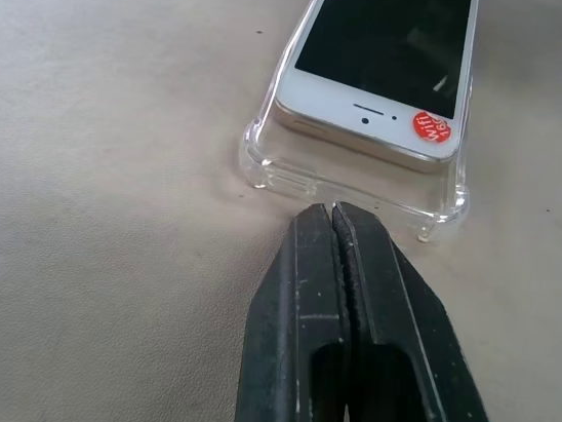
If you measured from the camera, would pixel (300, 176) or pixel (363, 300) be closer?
Pixel (363, 300).
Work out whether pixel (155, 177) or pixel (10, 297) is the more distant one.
Pixel (155, 177).
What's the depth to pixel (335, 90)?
11.4 centimetres.
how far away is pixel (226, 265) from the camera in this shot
10.4 centimetres.
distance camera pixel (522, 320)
10.2 centimetres.
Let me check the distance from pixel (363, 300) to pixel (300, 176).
6.1 centimetres.
